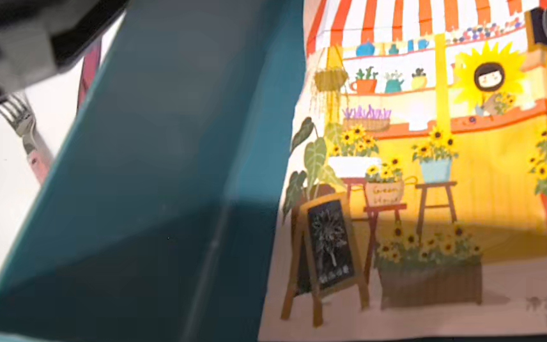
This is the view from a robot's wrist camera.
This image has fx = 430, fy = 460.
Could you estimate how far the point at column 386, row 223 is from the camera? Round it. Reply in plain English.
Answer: Close to 0.13m.
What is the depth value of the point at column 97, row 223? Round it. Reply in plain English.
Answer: It's about 0.12m away.
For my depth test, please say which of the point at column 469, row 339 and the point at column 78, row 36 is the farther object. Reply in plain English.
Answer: The point at column 78, row 36 sits farther back.
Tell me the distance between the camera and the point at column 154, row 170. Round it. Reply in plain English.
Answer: I'd say 0.14m.
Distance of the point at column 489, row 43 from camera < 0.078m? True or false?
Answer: False
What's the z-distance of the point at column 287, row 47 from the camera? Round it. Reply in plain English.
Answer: I'd estimate 0.17m.
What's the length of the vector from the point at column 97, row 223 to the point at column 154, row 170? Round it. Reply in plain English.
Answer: I get 0.02m.
